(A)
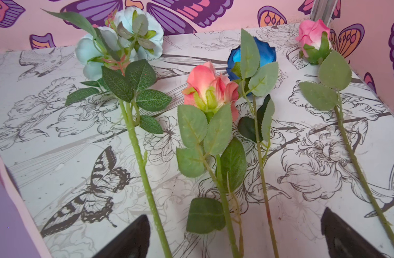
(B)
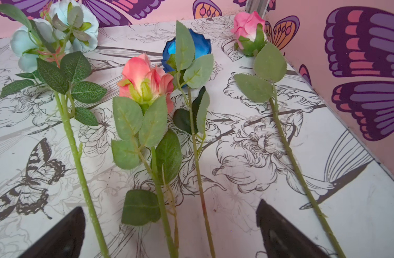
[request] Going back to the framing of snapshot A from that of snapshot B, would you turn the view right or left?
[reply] left
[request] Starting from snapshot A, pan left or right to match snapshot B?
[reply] right
